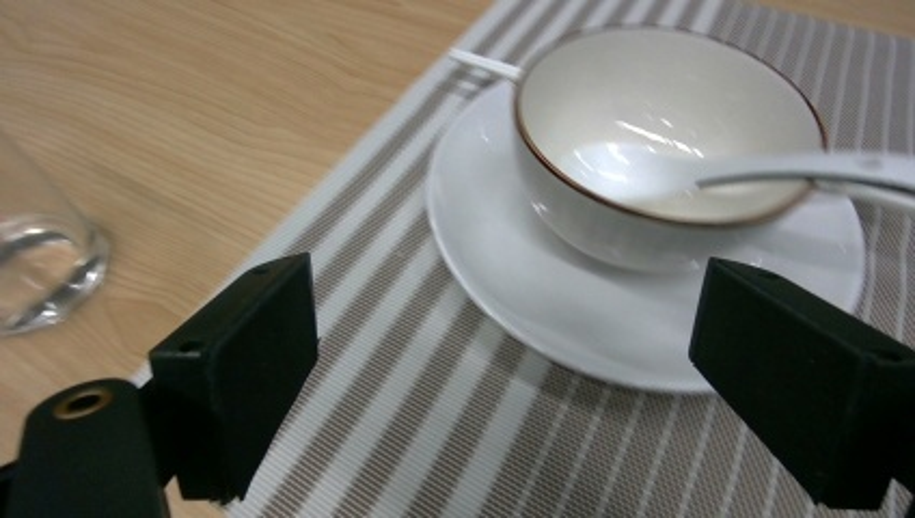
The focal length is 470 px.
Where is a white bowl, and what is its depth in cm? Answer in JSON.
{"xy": [657, 89], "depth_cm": 21.4}
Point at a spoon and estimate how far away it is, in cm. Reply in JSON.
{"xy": [633, 175], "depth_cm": 21.7}
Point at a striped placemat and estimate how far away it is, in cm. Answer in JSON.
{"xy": [443, 426], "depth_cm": 18.5}
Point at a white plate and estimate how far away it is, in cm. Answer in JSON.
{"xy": [601, 316], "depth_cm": 20.5}
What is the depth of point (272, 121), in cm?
28.6
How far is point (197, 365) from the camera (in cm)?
6.1
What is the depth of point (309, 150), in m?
0.272
